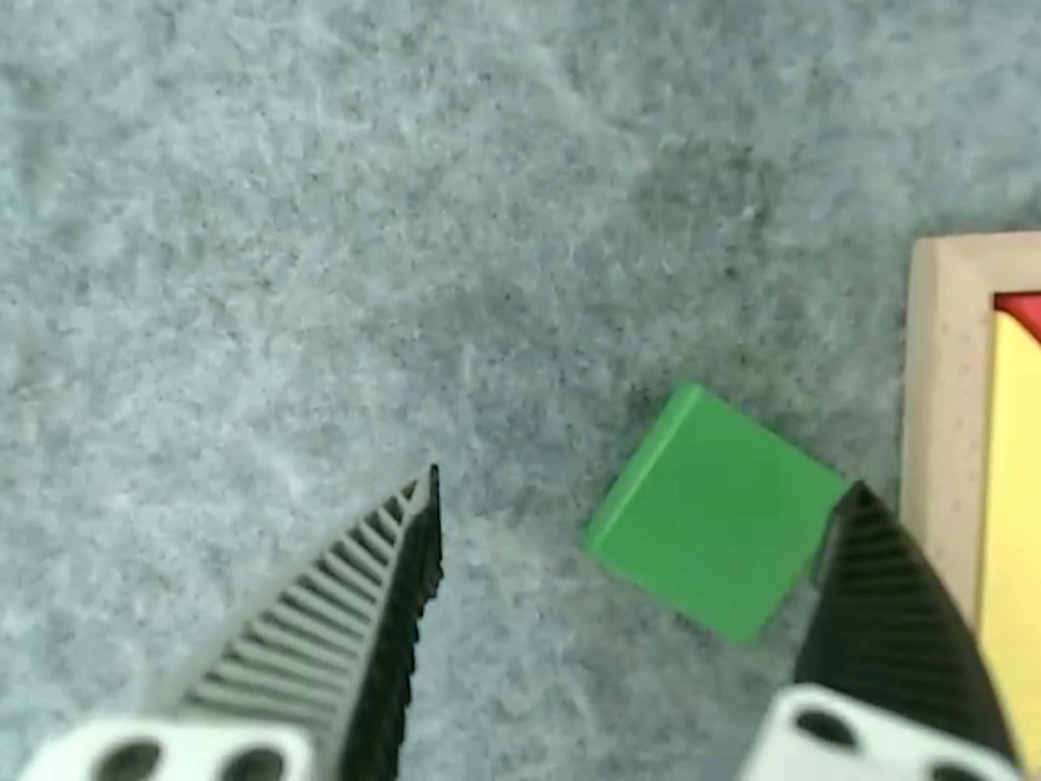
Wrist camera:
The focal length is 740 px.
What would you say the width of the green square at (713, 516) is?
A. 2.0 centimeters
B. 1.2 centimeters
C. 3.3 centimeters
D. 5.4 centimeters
C
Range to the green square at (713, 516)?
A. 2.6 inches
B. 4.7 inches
B
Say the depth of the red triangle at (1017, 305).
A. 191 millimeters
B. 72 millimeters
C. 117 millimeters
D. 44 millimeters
C
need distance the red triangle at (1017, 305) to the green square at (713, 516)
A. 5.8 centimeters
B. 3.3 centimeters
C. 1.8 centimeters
A
